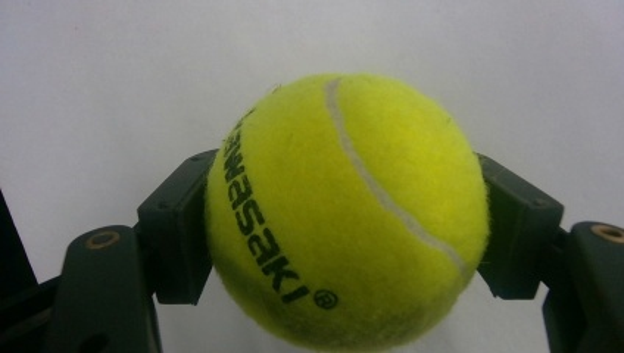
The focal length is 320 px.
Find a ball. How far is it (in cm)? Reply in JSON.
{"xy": [348, 194], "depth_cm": 6.2}
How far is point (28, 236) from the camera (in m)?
0.158
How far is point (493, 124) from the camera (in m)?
0.148
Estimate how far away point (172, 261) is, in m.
0.074
